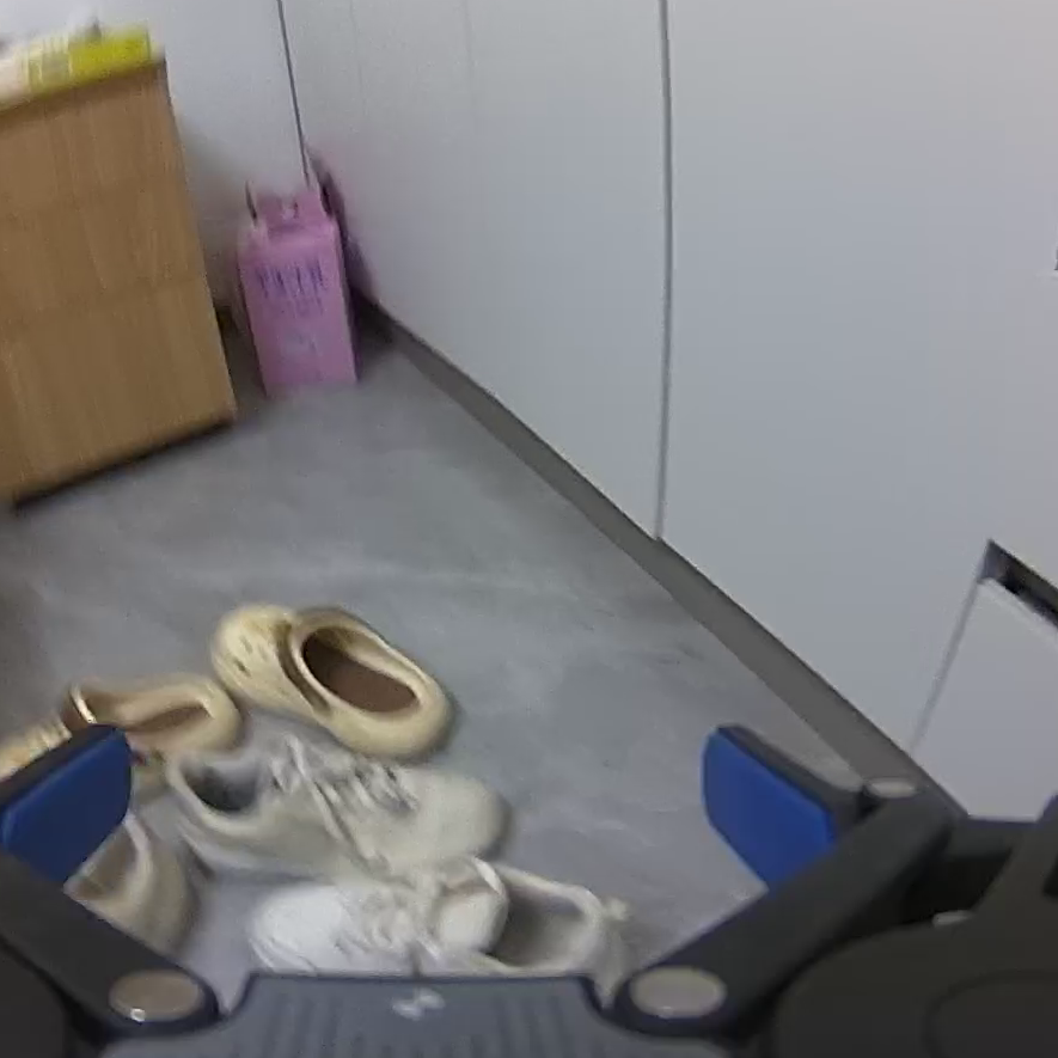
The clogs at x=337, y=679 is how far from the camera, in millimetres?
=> Approximately 858 millimetres
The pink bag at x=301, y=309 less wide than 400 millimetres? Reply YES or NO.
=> YES
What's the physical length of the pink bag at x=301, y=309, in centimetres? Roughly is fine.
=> Approximately 33 centimetres
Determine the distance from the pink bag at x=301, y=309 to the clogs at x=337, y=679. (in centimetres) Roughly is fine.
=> Approximately 73 centimetres
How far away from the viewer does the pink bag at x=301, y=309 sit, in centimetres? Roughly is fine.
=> Approximately 138 centimetres
